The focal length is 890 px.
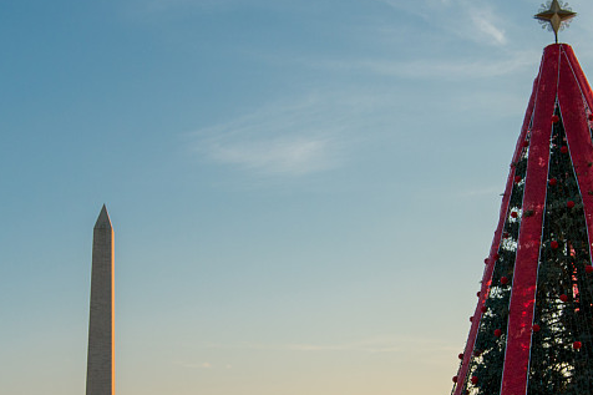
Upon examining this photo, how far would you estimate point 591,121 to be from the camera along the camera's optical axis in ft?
40.7

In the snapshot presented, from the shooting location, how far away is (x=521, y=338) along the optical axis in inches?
433

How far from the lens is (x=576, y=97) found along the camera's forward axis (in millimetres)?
12426

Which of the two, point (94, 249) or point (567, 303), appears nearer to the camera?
point (567, 303)

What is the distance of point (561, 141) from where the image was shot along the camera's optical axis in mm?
12290

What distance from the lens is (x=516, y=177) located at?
12433 mm

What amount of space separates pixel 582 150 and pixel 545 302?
218cm

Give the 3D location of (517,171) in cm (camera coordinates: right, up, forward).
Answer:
(308, 36, 1245)

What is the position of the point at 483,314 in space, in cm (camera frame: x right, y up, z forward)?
(253, -158, 1196)

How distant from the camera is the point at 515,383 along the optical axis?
10.8m

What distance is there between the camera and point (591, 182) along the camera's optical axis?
38.5ft

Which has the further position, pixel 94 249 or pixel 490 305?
pixel 94 249

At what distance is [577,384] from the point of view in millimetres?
10610

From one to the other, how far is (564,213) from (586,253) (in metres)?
0.58

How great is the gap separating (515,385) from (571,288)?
1.52 m

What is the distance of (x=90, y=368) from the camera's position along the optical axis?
4878cm

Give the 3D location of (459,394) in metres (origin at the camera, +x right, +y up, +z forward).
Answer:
(2.16, -2.62, 11.73)

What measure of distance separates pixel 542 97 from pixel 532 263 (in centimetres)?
258

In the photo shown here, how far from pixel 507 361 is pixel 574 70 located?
4451 mm

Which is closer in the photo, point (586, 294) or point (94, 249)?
point (586, 294)

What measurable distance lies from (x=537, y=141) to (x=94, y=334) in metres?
40.0
